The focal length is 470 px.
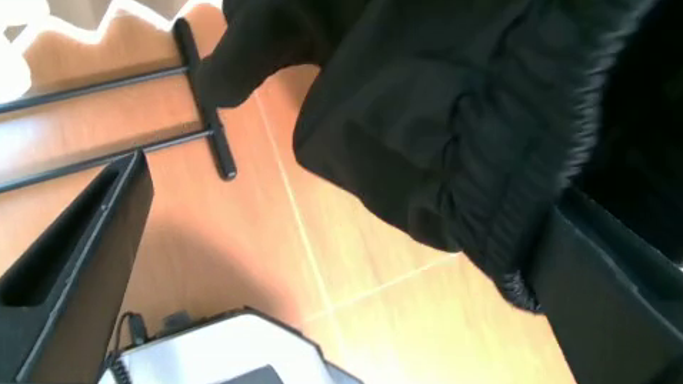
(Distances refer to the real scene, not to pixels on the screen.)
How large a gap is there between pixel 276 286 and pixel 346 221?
9.32 inches

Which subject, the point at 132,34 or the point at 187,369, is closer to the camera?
the point at 187,369

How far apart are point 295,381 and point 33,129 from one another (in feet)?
2.415

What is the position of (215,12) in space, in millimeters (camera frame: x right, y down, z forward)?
(-313, -448, 1132)

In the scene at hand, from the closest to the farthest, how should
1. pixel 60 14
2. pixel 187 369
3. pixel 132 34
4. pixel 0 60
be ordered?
pixel 0 60
pixel 187 369
pixel 60 14
pixel 132 34

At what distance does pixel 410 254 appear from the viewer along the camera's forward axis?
1237 millimetres

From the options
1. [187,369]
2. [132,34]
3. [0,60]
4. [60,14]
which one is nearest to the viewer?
[0,60]

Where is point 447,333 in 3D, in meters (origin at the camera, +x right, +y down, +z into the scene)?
(0.271, 0.363, 1.245)

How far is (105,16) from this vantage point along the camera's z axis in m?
0.991

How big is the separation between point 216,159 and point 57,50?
1.375ft

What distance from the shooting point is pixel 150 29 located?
1.060 meters

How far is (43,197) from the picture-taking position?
2.994 feet

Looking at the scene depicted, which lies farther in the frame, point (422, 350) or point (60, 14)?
point (422, 350)

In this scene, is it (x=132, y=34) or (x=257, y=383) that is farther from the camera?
(x=132, y=34)

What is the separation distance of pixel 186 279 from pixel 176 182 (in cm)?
21.7

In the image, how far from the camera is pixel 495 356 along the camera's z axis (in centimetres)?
129.1

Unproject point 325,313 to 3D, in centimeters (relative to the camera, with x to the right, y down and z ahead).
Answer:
(-4.0, 28.6, 111.8)

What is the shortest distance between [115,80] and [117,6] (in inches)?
7.26

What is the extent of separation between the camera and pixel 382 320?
1175 millimetres

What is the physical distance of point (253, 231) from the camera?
3.533 feet

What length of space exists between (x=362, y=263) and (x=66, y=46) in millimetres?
849

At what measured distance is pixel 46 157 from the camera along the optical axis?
3.029 feet

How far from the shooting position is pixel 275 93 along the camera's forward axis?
1.159 meters
